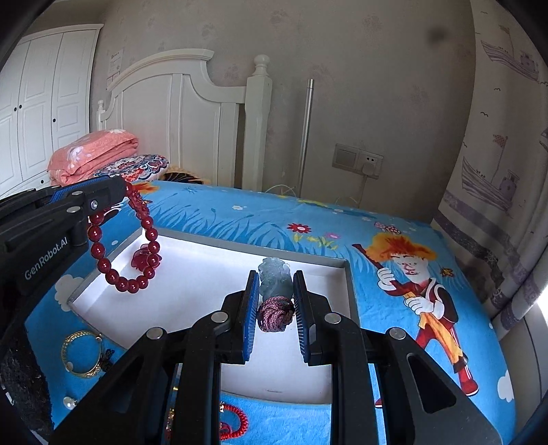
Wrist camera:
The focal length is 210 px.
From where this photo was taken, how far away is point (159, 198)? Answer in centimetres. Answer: Close to 41.2cm.
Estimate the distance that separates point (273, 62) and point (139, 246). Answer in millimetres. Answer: 775mm or so.
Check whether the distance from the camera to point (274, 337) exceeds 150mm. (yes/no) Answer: Yes.
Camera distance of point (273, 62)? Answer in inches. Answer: I'd say 24.8in.
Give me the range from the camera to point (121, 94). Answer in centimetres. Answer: Depth: 91.9cm.
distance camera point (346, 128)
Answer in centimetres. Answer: It's about 65.7cm away.
